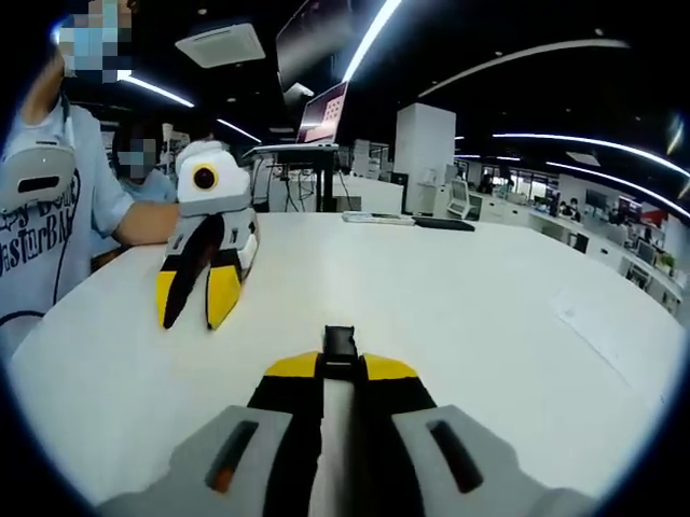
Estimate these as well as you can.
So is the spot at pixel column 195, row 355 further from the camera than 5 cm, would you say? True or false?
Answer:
true
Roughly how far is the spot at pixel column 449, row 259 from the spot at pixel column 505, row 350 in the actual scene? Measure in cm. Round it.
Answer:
19 cm or so.
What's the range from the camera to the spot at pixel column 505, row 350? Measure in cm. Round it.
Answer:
I'd say 13 cm.
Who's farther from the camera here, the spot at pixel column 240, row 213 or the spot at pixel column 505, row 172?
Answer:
The spot at pixel column 505, row 172 is the more distant one.
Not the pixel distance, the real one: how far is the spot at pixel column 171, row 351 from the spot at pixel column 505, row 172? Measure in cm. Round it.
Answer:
Just about 622 cm.
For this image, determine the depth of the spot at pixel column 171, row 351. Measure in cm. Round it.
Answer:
Close to 11 cm.
